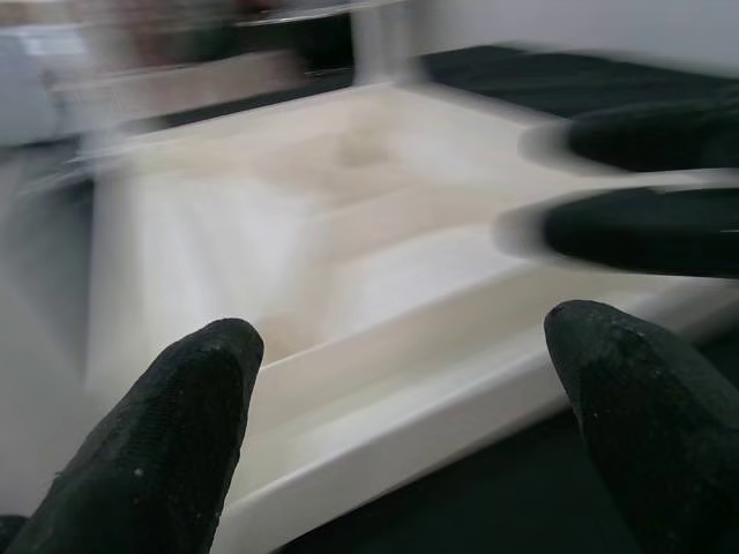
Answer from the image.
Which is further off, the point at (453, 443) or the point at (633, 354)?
The point at (453, 443).

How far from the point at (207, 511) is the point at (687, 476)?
0.069 meters or so.

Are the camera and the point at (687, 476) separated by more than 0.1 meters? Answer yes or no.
no

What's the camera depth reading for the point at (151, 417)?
It's roughly 0.066 meters from the lens.

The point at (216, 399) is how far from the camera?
0.077 meters from the camera.

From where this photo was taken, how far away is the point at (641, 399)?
0.070 meters.

